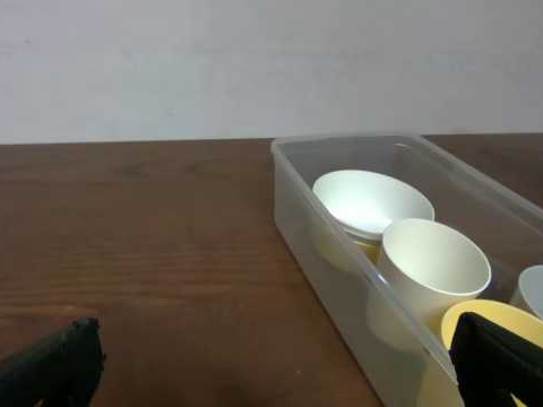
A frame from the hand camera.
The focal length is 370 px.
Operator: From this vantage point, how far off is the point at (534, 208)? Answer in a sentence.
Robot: Looking through the camera, the point at (534, 208) is about 30.3 centimeters away.
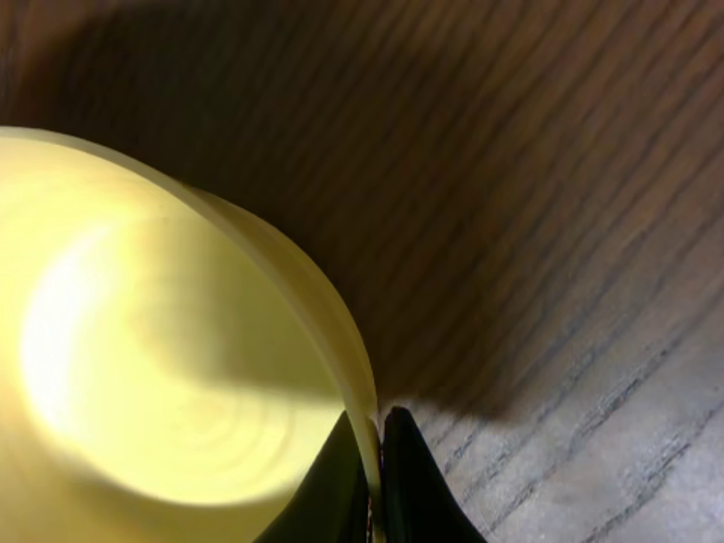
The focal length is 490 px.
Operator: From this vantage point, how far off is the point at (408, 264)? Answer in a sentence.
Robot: Looking through the camera, the point at (408, 264) is about 10.9 centimeters away.
